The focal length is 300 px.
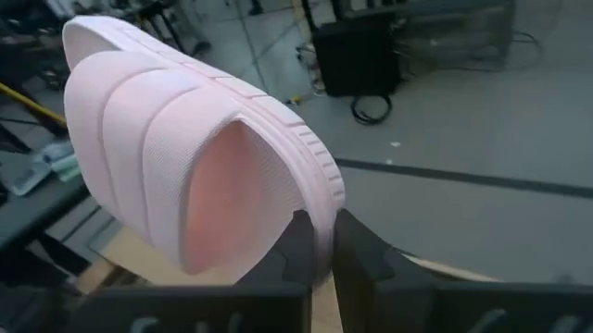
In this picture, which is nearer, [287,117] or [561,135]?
[287,117]

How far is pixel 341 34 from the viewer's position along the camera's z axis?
2298mm

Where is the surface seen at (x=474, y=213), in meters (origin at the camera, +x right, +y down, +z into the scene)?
(0.928, 0.231, 1.530)

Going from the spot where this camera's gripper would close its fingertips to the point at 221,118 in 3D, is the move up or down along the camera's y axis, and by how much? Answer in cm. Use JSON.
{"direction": "up", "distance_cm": 3.5}

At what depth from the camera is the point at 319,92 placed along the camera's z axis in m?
2.885

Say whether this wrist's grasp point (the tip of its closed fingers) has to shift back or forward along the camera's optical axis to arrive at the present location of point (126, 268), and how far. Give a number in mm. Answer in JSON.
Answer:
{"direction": "forward", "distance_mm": 450}

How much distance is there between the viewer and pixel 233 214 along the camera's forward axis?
0.138 m

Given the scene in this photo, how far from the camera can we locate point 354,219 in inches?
3.73

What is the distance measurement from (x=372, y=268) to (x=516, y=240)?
5.533 ft

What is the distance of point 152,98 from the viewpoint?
10.4 cm

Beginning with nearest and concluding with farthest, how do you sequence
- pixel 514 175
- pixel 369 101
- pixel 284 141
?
pixel 284 141
pixel 514 175
pixel 369 101

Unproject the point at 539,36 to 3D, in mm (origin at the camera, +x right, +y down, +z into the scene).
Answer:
(2046, -1099, 2477)

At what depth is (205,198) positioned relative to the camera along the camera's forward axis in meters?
0.135

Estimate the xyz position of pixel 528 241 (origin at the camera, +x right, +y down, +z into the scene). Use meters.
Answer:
(1.070, 0.336, 1.355)

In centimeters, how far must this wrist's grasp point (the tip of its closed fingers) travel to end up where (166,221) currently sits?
5.8

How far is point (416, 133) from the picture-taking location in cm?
209.0

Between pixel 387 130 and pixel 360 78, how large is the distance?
1.872ft

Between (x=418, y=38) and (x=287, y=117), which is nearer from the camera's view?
(x=287, y=117)

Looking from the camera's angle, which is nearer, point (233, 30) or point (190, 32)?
point (190, 32)

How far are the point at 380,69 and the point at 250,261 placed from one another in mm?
2487

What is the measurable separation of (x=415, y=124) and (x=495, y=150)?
540 millimetres

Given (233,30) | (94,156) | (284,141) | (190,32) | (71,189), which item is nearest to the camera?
(284,141)

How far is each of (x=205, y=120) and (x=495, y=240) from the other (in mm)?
1668

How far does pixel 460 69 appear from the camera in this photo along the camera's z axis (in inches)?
97.95

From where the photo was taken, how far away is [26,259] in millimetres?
831

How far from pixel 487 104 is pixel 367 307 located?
2.481 metres

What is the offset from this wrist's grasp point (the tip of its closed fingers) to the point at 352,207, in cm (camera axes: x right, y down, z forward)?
(33.8, 21.6, 168.0)
